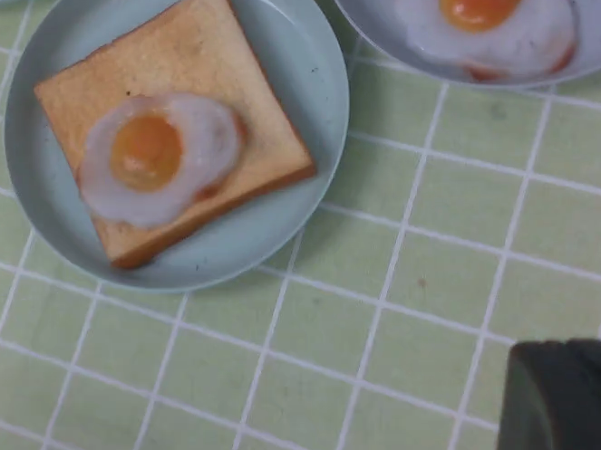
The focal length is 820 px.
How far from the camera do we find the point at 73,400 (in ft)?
1.38

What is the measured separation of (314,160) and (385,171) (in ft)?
0.12

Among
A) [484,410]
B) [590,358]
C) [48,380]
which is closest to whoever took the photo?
[590,358]

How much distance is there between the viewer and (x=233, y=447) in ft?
1.32

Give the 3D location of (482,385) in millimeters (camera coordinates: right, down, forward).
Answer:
(83, 73, 386)

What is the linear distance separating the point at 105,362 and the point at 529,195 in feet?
0.74

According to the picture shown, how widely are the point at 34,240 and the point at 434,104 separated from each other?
22.4 centimetres

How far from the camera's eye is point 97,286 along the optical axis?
429mm

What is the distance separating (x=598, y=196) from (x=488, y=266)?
0.06 metres

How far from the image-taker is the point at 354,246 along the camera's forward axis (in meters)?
0.41

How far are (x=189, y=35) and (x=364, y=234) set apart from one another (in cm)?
13.7

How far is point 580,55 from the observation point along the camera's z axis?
1.299 feet

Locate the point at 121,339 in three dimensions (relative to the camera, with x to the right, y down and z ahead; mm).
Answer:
(-93, 59, 422)

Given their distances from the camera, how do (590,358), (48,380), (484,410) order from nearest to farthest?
(590,358)
(484,410)
(48,380)

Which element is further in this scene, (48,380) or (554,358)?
(48,380)

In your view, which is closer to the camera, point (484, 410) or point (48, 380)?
point (484, 410)

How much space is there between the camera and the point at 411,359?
39.4 cm

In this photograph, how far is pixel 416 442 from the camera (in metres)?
0.39

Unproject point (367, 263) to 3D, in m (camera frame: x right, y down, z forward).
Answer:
(0.033, 0.019, 0.405)

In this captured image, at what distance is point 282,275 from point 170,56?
0.419 ft

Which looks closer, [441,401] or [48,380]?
[441,401]

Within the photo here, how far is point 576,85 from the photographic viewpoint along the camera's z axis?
399 mm

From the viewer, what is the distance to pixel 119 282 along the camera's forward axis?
407 mm
